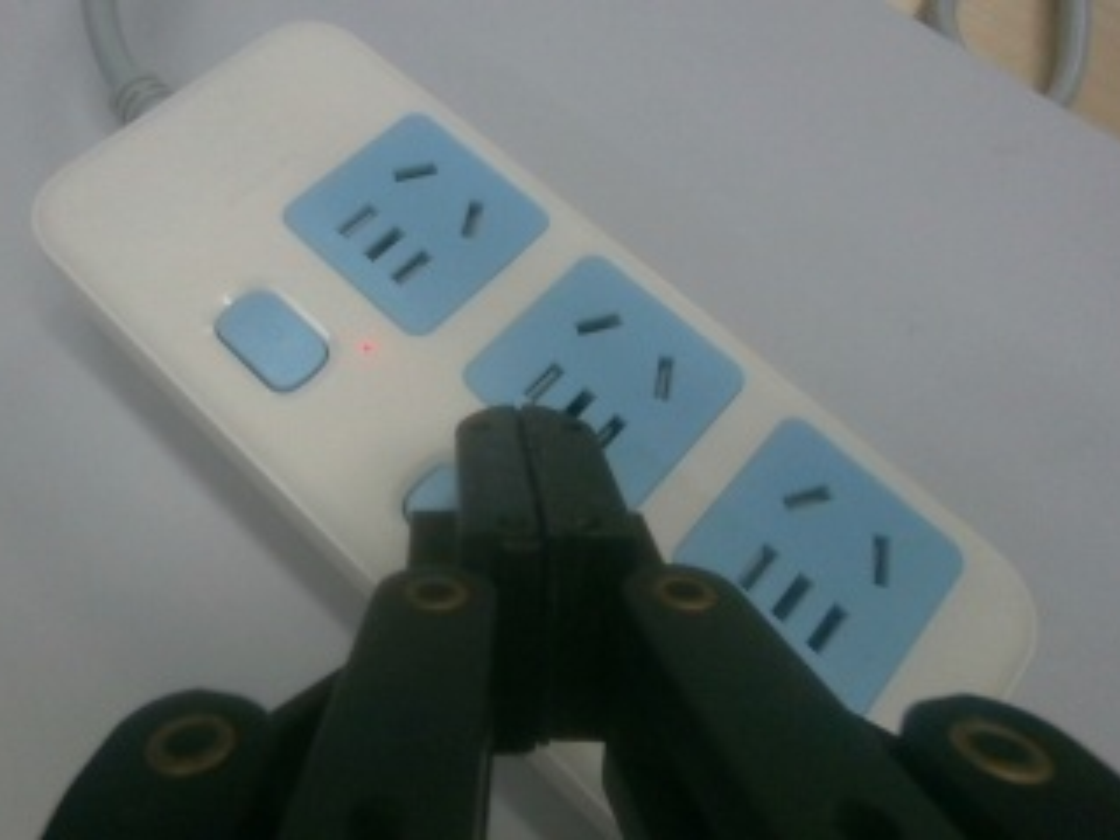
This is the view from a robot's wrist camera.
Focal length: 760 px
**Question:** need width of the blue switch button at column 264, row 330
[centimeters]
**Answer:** 1.1 centimeters

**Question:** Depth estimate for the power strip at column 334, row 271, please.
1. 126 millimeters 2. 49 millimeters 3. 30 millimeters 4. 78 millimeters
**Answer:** 1. 126 millimeters

